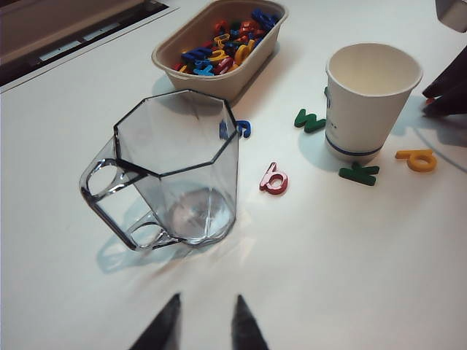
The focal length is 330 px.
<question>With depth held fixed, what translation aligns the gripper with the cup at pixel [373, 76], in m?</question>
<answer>It needs 0.128 metres to the right and 0.012 metres up.</answer>
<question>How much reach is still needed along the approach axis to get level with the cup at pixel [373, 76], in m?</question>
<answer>Estimated 0.242 metres.</answer>
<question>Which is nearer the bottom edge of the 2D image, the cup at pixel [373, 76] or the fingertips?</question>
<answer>The fingertips are nearer the bottom of the 2D image than the cup at pixel [373, 76].</answer>
